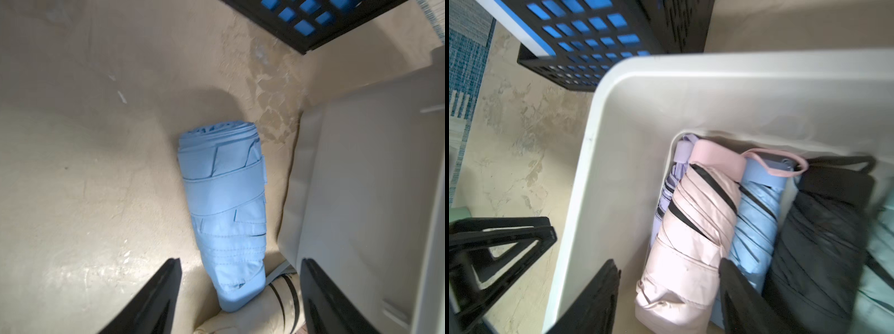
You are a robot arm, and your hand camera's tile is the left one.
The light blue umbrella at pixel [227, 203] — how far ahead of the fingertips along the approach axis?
approx. 54 millimetres
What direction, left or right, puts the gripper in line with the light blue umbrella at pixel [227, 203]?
left
